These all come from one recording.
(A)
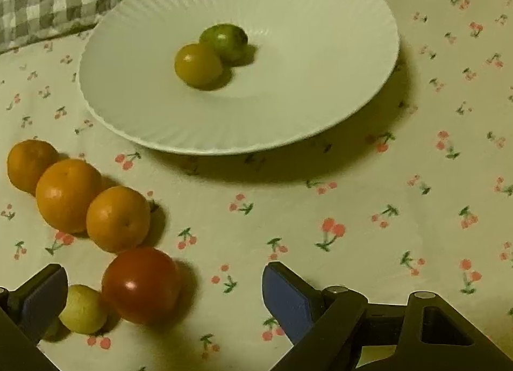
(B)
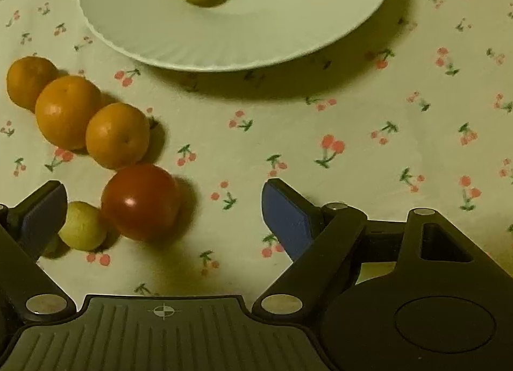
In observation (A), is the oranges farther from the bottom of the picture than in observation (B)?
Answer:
no
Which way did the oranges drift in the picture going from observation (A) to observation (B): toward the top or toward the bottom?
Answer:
toward the top
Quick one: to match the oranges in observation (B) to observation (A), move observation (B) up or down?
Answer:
down
